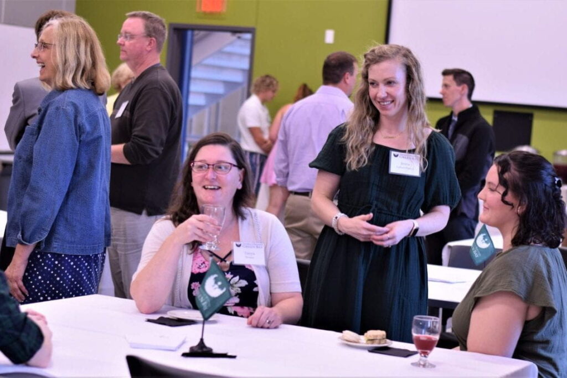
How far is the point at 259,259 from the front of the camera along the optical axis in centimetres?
266

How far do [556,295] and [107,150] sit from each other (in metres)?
1.74

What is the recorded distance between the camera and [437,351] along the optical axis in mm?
2334

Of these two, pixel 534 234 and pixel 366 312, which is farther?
pixel 366 312

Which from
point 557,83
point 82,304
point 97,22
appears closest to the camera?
point 82,304

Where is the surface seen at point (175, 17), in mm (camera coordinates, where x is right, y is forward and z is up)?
(-1247, 9508, 1985)

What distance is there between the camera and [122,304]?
8.91 feet

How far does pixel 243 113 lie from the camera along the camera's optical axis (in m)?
8.59

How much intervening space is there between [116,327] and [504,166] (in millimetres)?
1240

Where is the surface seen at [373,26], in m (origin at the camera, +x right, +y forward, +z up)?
(0.94, 8.61, 1.70)

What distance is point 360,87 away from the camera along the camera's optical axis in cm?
311

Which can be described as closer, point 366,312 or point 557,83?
point 366,312

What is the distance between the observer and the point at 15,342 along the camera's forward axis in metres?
1.89

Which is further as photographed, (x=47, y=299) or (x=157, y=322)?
(x=47, y=299)

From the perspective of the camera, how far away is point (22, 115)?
3879 millimetres

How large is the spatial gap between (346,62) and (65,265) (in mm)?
2576

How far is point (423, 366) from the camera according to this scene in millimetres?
2148

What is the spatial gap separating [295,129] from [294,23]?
430cm

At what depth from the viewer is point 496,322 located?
2297mm

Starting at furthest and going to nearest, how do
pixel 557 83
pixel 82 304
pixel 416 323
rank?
pixel 557 83 > pixel 82 304 > pixel 416 323

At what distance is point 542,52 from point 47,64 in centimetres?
593

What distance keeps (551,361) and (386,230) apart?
711 millimetres

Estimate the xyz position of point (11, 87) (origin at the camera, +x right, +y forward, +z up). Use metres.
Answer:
(-2.68, 8.09, 1.00)
